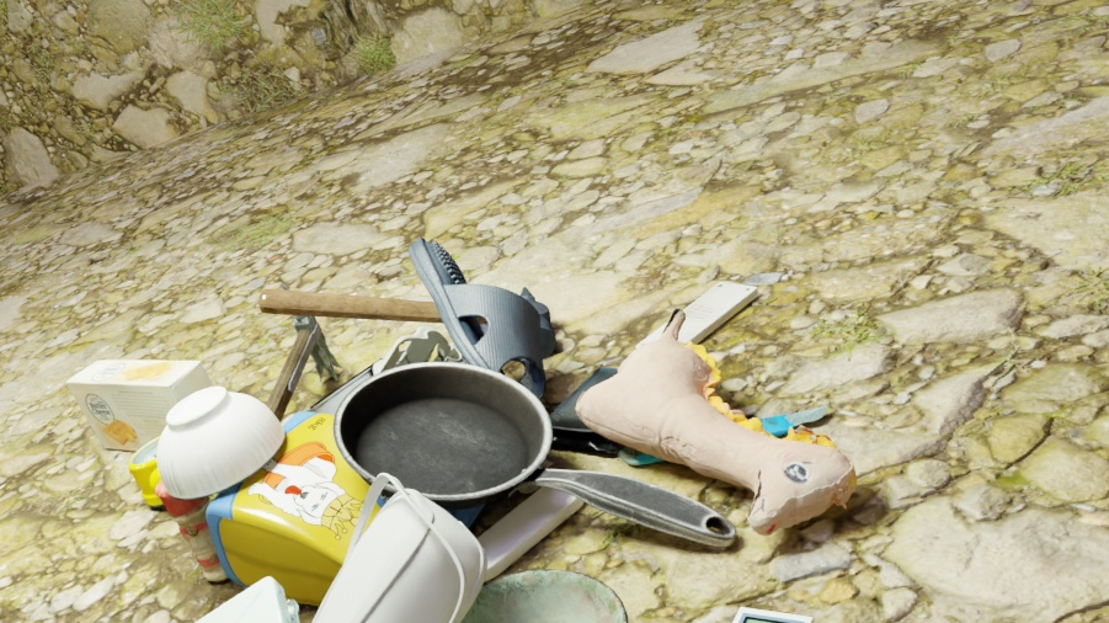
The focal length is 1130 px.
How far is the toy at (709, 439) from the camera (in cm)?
92.2
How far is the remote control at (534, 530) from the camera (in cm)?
95.0
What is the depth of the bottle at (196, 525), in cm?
105.4
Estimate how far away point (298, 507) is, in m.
0.94
